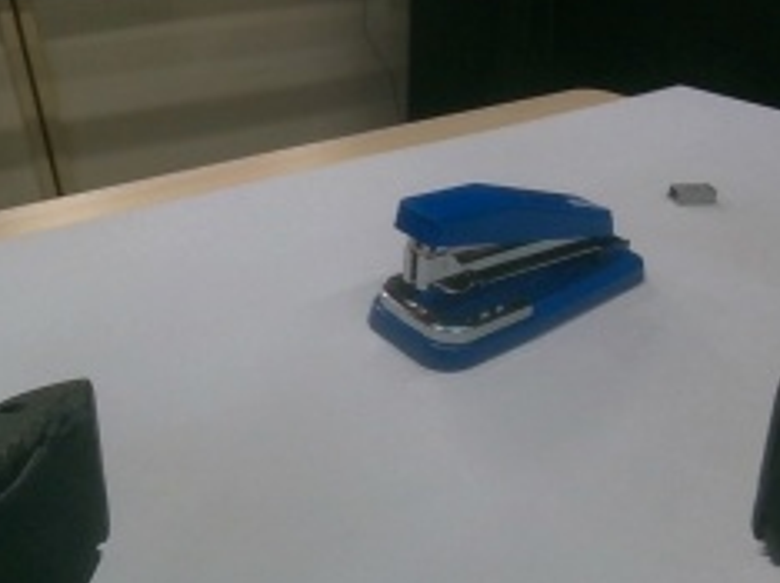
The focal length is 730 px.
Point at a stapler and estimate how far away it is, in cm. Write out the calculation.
Position in the image: (505, 268)
Edges: (370, 315), (594, 204)
Apparent size = √((594 − 370)² + (315 − 204)²) = 250 px
Actual size ≈ 11.4 cm
Distance = focal length × actual size ÷ apparent size = 730 × 11.4 ÷ 250 = 33.3 cm
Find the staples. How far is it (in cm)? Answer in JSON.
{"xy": [695, 194], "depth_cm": 42.2}
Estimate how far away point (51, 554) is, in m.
0.077
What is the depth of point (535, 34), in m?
1.354
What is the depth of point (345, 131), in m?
1.789
